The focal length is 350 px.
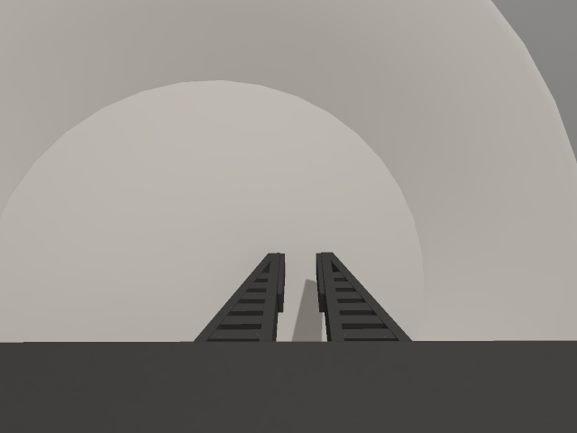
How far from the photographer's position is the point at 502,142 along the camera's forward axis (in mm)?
99

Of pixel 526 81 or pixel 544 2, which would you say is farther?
pixel 544 2

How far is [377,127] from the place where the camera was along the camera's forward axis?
100mm

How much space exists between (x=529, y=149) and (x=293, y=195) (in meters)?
0.07

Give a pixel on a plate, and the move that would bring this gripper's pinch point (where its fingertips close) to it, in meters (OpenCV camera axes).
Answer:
(280, 161), offset (-0.005, -0.028, 0.001)

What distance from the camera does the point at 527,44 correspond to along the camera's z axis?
11.6cm

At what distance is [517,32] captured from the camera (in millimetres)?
115

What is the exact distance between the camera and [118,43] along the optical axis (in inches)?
3.26

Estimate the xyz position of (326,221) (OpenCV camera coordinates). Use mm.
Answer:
(11, 1, 100)

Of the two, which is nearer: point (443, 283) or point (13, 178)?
point (13, 178)

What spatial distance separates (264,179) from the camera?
9.6 cm

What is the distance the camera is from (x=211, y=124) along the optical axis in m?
0.09

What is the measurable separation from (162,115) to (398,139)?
66 millimetres

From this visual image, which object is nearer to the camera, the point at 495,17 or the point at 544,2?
the point at 495,17

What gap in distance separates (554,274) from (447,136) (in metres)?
0.05

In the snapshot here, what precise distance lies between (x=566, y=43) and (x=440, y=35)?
63 millimetres

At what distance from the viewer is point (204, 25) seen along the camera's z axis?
8.6 cm

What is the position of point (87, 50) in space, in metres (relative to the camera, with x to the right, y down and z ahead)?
(-0.047, -0.039, 0.081)
